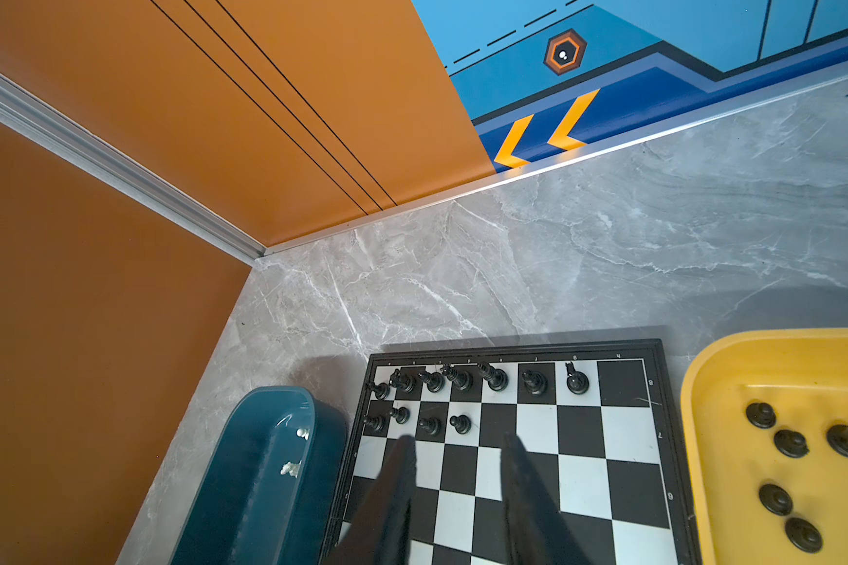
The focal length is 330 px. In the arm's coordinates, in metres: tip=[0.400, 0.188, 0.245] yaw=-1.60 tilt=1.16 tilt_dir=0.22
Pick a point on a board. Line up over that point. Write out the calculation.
Board: pixel (601, 440)
Where the gripper would land: (587, 490)
Gap right in the image ≈ 0.018 m
Gap up in the image ≈ 0.031 m
Image right, in the arm's axes = (cos(yaw), sin(yaw)) = (cos(-1.60), sin(-1.60)) = (-0.029, -1.000)
Image up, in the arm's axes = (-sin(yaw), cos(yaw)) = (1.000, -0.029)
Move = gap right × image right + gap up × image up = 0.018 × (-0.029, -1.000) + 0.031 × (1.000, -0.029) = (0.030, -0.019) m
Target = tip + move = (0.400, 0.188) + (0.030, -0.019) = (0.430, 0.169) m
Length of the move = √(0.030² + (-0.019)²) = 0.036 m
Lined up before the move (within 0.02 m)? 0.036 ≥ 0.02, so no
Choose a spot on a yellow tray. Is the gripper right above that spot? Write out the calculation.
Yellow tray: pixel (829, 377)
Where the gripper would land: (587, 490)
Gap right in the image ≈ 0.166 m
Gap up in the image ≈ 0.055 m
Image right, in the arm's axes = (cos(yaw), sin(yaw)) = (cos(-1.60), sin(-1.60)) = (-0.029, -1.000)
Image up, in the arm's axes = (-sin(yaw), cos(yaw)) = (1.000, -0.029)
Move = gap right × image right + gap up × image up = 0.166 × (-0.029, -1.000) + 0.055 × (1.000, -0.029) = (0.050, -0.168) m
Target = tip + move = (0.400, 0.188) + (0.050, -0.168) = (0.450, 0.020) m
Length of the move = √(0.050² + (-0.168)²) = 0.175 m
Lined up (within 0.02 m)? 0.175 ≥ 0.02, so no
